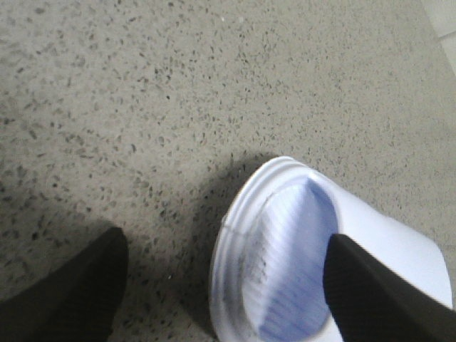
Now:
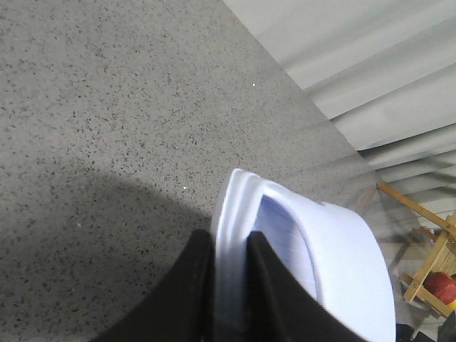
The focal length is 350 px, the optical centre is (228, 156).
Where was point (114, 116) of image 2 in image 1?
[340, 160]
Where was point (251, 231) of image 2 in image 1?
moved
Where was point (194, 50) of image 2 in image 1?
[414, 96]
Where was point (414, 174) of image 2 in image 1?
out of view
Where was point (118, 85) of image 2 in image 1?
[348, 125]
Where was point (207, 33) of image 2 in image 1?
[426, 78]
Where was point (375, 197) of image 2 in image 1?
out of view
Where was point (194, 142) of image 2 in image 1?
[399, 206]
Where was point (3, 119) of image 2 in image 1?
[256, 145]
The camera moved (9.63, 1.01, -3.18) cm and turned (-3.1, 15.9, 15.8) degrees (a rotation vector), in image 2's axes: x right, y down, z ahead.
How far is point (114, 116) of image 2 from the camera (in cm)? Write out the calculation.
Same point in image 1: (340, 160)
Lens distortion: small
Corrected for the turn = (340, 160) rotated by (3.1, -15.9, -15.8) degrees = (235, 125)
Disparity in x = 235 - 114 = 121 px
Pixels from centre = 235 - 228 = 7 px
Depth = (focal length * move right - pixels from centre * move ahead) / disparity = (350 * 9.63 - 7 * (-3.18)) / 121 = (3370.5 - (-22.26)) / 121 = 3392.76 / 121 = 28.0 cm
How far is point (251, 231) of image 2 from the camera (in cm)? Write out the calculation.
Same point in image 1: it moved, so can't triangulate
Depth ≈ 10.9 cm
